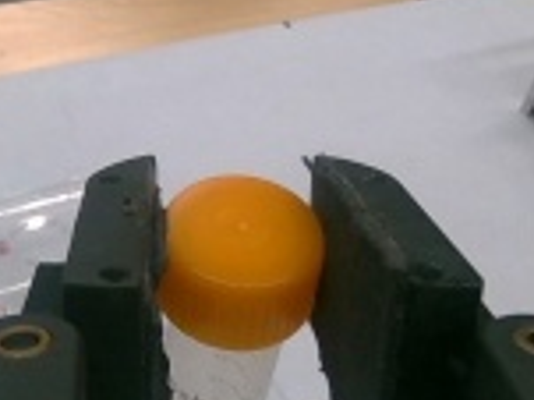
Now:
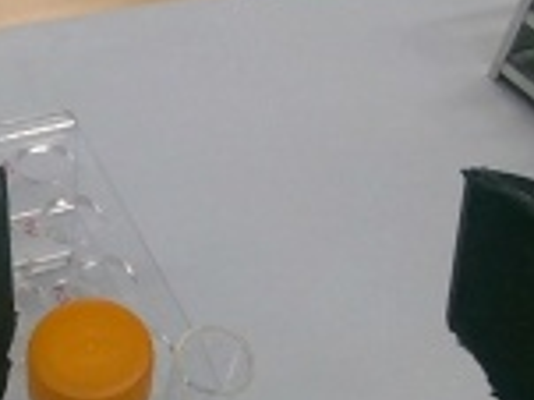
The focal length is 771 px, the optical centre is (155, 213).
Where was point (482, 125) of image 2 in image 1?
[520, 161]
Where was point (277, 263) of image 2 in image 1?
hidden
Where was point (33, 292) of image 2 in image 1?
hidden
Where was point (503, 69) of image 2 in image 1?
out of view
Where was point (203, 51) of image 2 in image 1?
[239, 89]
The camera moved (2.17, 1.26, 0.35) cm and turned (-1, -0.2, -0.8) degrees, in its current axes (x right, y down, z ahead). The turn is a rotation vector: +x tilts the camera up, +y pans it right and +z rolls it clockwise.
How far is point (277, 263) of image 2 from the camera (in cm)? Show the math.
In image 1: hidden, so can't triangulate
Depth ≈ 30.1 cm
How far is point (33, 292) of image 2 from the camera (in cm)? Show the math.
In image 1: hidden, so can't triangulate
Depth ≈ 19.6 cm
